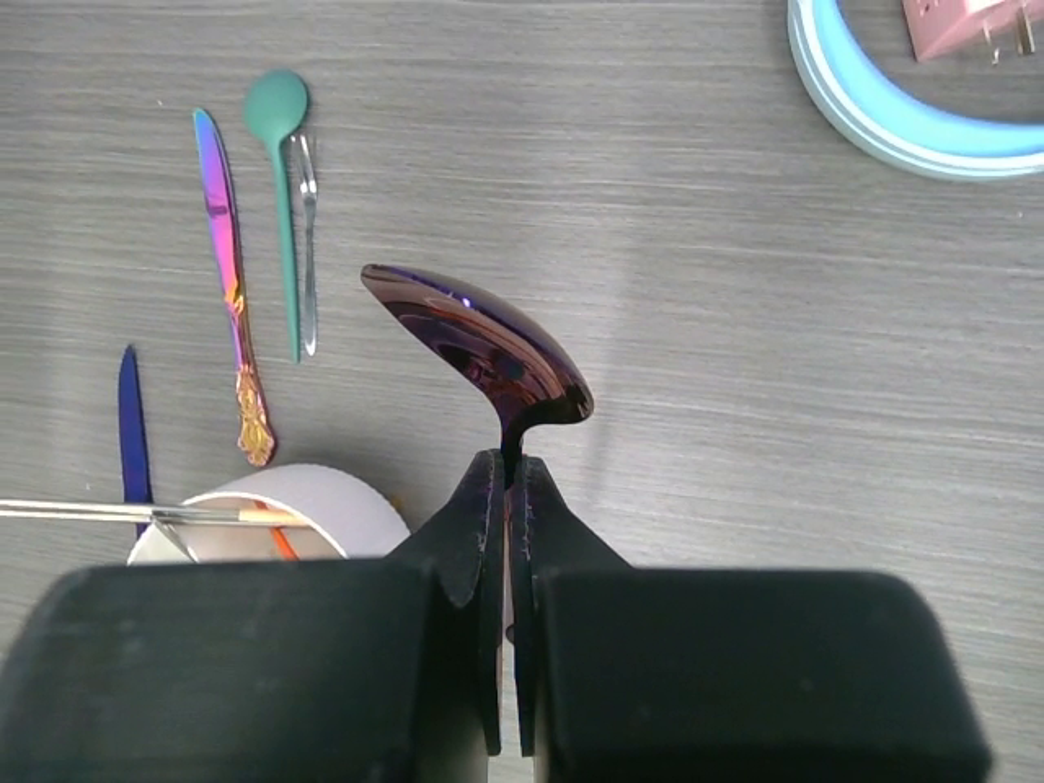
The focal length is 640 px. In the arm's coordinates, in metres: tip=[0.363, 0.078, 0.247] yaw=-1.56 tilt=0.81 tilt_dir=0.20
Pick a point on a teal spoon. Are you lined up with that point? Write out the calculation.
Teal spoon: pixel (278, 98)
Going straight down, the gripper lands at: (595, 391)
Offset right in the image: about -0.193 m
Offset up in the image: about 0.174 m
Image right, in the arm's axes = (cos(yaw), sin(yaw)) = (cos(-1.56), sin(-1.56)) = (0.011, -1.000)
Image up, in the arm's axes = (-sin(yaw), cos(yaw)) = (1.000, 0.011)
Move = offset right * image right + offset up * image up = -0.193 * (0.011, -1.000) + 0.174 * (1.000, 0.011) = (0.172, 0.195) m
Goal = tip + move = (0.363, 0.078) + (0.172, 0.195) = (0.535, 0.273) m
Distance to move = sqrt(0.172^2 + 0.195^2) = 0.260 m
Lined up (within 0.02 m)? 0.260 >= 0.02, so no
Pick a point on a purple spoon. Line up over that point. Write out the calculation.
Purple spoon: pixel (530, 382)
Going straight down, the gripper lands at: (595, 391)
Offset right in the image: about 0.008 m (measured in the arm's xy plane; from this camera angle, the point appears left of the landing spot)
Offset up in the image: about 0.022 m
Image right, in the arm's axes = (cos(yaw), sin(yaw)) = (cos(-1.56), sin(-1.56)) = (0.011, -1.000)
Image up, in the arm's axes = (-sin(yaw), cos(yaw)) = (1.000, 0.011)
Move = offset right * image right + offset up * image up = 0.008 * (0.011, -1.000) + 0.022 * (1.000, 0.011) = (0.022, -0.008) m
Goal = tip + move = (0.363, 0.078) + (0.022, -0.008) = (0.385, 0.070) m
Distance to move = sqrt(0.022^2 + (-0.008)^2) = 0.023 m
Lined up before the move (within 0.02 m)? 0.023 >= 0.02, so no
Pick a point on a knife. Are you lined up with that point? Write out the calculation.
Knife: pixel (255, 433)
Going straight down, the gripper lands at: (595, 391)
Offset right in the image: about -0.219 m
Offset up in the image: about -0.033 m
Image right, in the arm's axes = (cos(yaw), sin(yaw)) = (cos(-1.56), sin(-1.56)) = (0.011, -1.000)
Image up, in the arm's axes = (-sin(yaw), cos(yaw)) = (1.000, 0.011)
Move = offset right * image right + offset up * image up = -0.219 * (0.011, -1.000) + (-0.033) * (1.000, 0.011) = (-0.035, 0.219) m
Goal = tip + move = (0.363, 0.078) + (-0.035, 0.219) = (0.328, 0.297) m
Distance to move = sqrt((-0.035)^2 + 0.219^2) = 0.222 m
Lined up (within 0.02 m)? 0.222 >= 0.02, so no
